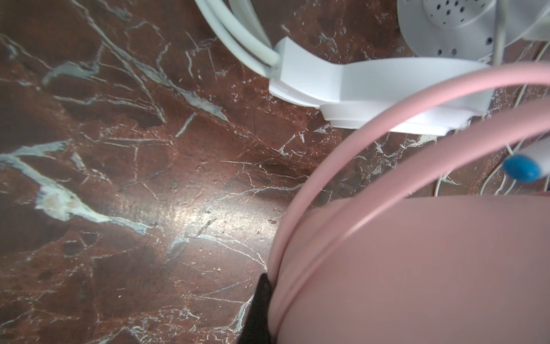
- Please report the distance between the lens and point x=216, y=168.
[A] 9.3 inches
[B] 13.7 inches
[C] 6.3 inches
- [C] 6.3 inches
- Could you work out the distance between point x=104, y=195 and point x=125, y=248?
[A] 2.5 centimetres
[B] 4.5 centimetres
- [B] 4.5 centimetres
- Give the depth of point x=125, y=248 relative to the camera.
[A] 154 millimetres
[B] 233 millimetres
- [A] 154 millimetres
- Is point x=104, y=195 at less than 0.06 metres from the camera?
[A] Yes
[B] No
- [B] No
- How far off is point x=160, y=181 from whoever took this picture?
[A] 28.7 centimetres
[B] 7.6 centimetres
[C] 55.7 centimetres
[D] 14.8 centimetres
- [D] 14.8 centimetres
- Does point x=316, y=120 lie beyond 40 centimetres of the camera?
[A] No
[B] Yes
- [A] No
